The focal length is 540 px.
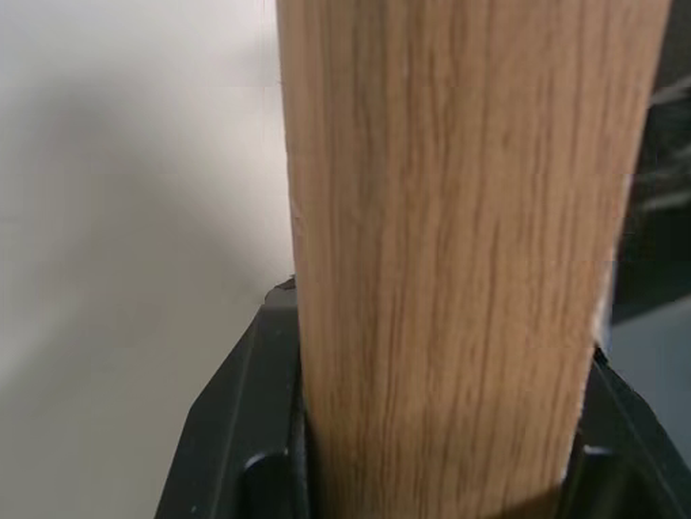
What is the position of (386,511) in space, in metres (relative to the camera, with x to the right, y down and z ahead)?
(0.005, 0.029, 0.062)

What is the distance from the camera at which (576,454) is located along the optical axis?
0.060 m

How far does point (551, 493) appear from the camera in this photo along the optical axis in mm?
62

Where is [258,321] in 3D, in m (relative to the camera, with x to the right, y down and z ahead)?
(-0.012, 0.009, 0.075)

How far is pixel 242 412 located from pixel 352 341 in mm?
17

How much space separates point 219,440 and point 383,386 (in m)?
0.019

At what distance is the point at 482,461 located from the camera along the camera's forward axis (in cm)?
5.9

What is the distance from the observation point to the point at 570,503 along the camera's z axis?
62mm

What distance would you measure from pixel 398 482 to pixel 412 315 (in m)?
0.020

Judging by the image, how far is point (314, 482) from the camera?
6.6 cm

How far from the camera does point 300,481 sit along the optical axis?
6.1cm

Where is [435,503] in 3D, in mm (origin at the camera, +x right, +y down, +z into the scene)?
(10, 27, 61)

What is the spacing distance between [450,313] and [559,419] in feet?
0.060

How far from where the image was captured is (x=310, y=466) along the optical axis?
66 millimetres

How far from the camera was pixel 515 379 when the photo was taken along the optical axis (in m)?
0.057

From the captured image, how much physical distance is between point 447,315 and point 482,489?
2.2cm

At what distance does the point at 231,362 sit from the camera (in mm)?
71
